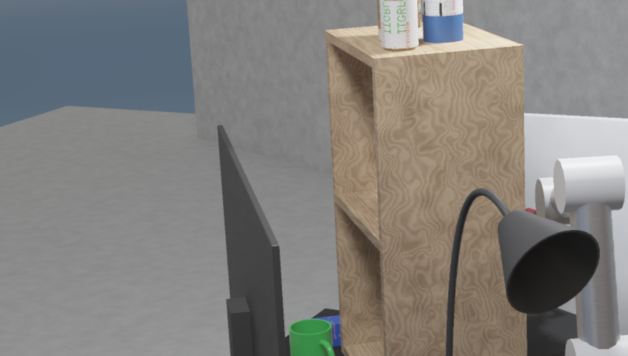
Query: Depth estimate for the spot at (464, 314), please. Reply in plain English.
Result: About 1.9 m.
Query: Depth estimate for the spot at (553, 287), please. Reply in plain English.
Result: About 1.4 m.
Query: Depth estimate for the spot at (516, 223), please. Reply in plain English.
Result: About 1.4 m.
Query: Depth estimate for the spot at (402, 288), please. Reply in plain English.
Result: About 1.8 m.
Query: Depth estimate for the spot at (406, 96), please. Reply in plain English.
Result: About 1.8 m.
